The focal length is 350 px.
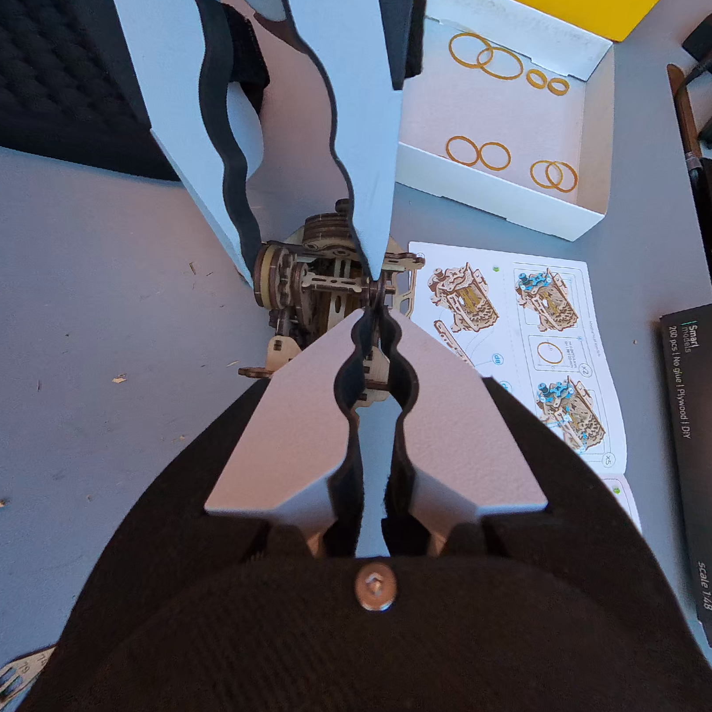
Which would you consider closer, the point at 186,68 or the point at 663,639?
the point at 663,639

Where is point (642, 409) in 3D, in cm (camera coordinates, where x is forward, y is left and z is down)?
(23.4, -20.0, 3.7)

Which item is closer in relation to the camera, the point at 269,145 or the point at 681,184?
the point at 269,145

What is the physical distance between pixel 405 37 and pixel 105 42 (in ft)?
0.293

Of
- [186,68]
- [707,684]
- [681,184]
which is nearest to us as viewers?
[707,684]

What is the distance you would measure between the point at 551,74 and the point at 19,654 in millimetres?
523

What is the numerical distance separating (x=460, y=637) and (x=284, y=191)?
0.254 meters

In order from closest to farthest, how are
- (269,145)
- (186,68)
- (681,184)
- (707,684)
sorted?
(707,684), (186,68), (269,145), (681,184)

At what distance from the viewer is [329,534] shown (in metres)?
0.194

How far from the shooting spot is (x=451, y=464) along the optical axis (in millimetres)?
72

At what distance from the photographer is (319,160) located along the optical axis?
0.251m

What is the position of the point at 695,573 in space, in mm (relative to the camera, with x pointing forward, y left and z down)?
(199, -200, 127)

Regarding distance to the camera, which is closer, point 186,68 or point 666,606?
point 666,606

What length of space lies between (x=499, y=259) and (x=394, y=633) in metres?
0.250

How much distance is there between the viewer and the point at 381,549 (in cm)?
19.7

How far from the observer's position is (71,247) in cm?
21.7

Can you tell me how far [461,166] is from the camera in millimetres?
225

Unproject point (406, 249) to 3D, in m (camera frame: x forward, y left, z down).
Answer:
(0.243, -0.037, -0.075)

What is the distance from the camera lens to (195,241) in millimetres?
226

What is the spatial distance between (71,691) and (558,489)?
7.7cm

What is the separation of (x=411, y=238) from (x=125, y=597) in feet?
0.771

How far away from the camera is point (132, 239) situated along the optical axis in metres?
0.222

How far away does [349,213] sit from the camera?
12.9 cm
